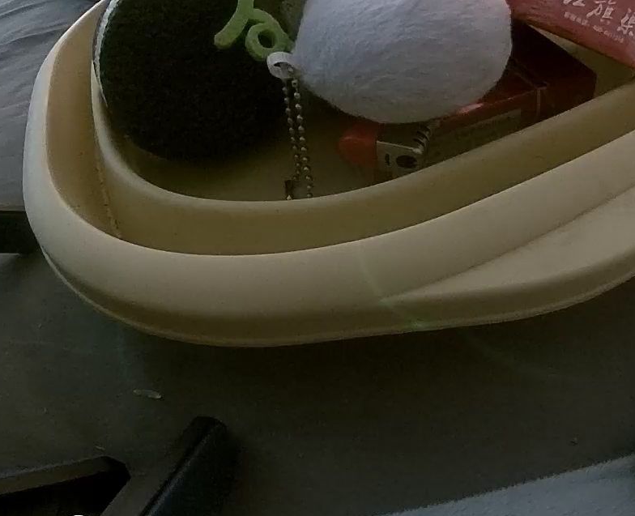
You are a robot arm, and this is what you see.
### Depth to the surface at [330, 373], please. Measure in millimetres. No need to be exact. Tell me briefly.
Depth: 153 millimetres.

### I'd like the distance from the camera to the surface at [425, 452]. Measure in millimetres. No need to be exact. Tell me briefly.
The camera is 134 millimetres from the surface at [425, 452].

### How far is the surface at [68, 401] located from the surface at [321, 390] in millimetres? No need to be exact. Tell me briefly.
~86 millimetres

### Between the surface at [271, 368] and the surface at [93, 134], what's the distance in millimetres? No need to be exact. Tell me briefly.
About 98 millimetres, straight-line.

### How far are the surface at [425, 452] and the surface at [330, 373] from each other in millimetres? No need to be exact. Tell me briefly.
Roughly 38 millimetres in a straight line.

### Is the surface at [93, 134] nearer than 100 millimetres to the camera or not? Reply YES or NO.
NO

